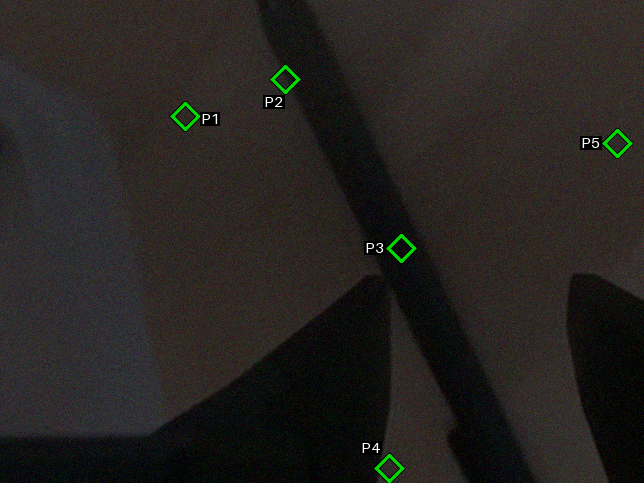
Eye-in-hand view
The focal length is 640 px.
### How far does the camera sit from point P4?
Its depth is about 13.7 centimeters.

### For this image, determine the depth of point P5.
Around 12.0 centimeters.

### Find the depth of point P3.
Somewhere near 12.5 centimeters.

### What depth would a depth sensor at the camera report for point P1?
Roughly 12.3 centimeters from the viewpoint.

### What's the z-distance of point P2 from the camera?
Roughly 12.1 centimeters.

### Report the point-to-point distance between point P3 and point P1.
Roughly 4.8 centimeters in a straight line.

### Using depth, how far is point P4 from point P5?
It's about 8.2 centimeters.

